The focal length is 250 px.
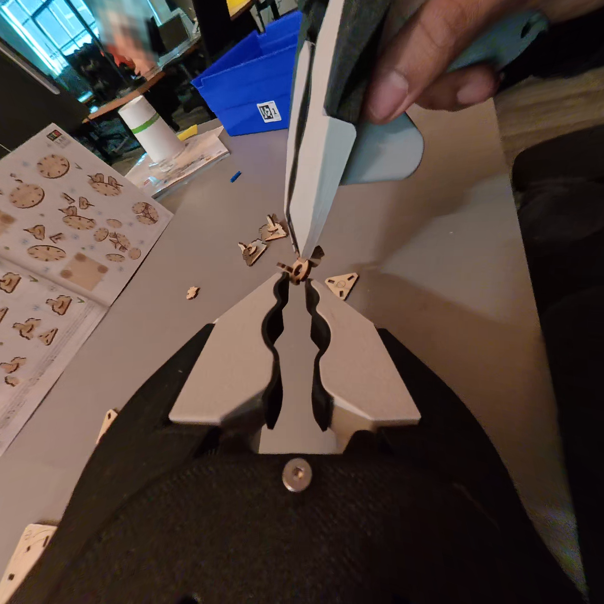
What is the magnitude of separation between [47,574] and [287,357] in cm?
16.5

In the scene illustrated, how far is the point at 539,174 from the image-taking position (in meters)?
0.268

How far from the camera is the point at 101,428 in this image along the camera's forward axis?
0.760 feet

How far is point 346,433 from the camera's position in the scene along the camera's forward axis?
0.073 metres

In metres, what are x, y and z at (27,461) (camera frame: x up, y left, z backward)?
(-0.152, 0.262, -0.242)

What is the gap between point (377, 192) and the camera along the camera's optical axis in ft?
0.895

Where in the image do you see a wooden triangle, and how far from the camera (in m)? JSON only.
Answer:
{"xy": [341, 285], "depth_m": 0.221}

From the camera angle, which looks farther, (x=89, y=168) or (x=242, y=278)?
(x=89, y=168)

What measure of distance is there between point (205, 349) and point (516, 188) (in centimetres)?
35.8

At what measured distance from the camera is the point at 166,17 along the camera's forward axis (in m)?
4.842

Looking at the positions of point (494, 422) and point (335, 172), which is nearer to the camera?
point (335, 172)

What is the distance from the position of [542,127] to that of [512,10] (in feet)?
5.555

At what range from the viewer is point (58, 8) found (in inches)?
167.39

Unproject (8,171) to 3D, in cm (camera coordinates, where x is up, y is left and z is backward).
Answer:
(14.9, 33.6, -29.0)

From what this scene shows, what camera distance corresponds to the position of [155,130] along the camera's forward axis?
0.546 m

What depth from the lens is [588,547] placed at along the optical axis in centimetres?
10.2

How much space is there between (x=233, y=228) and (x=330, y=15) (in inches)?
10.42

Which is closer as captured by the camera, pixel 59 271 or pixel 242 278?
pixel 242 278
